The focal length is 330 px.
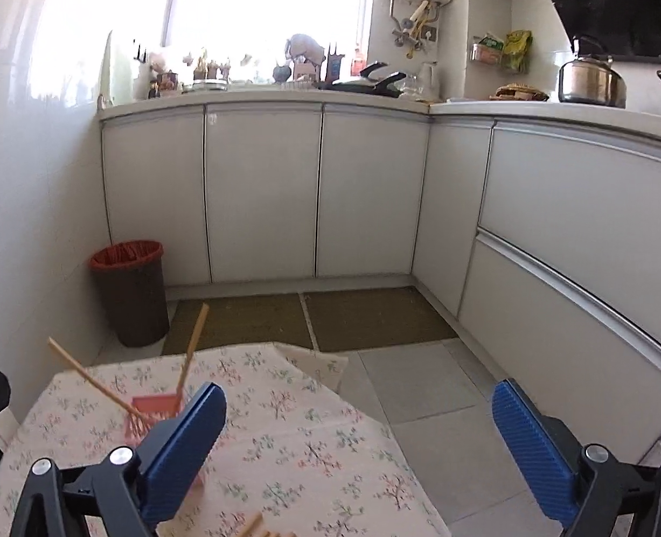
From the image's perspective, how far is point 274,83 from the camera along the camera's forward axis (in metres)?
1.49

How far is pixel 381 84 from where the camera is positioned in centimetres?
110.1

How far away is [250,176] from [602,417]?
1209mm

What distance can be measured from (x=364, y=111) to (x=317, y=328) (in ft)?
2.56

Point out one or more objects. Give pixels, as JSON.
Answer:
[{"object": "basket", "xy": [152, 414]}]

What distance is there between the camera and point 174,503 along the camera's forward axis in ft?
0.21

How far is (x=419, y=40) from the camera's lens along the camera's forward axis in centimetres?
142.8

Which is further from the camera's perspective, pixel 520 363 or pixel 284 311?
pixel 284 311

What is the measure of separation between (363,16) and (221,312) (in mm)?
1644

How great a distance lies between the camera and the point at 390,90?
3.812 ft

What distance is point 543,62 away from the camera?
1.07 m

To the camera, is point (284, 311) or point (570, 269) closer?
point (570, 269)

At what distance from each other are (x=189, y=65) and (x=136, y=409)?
1665mm

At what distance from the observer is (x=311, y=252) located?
1262 mm

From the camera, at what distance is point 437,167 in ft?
3.65

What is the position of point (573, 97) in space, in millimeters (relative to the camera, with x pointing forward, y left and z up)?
(674, -681, 518)

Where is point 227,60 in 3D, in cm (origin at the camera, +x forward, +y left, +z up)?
(141.3, 55.2, 107.6)

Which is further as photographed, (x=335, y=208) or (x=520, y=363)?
(x=335, y=208)
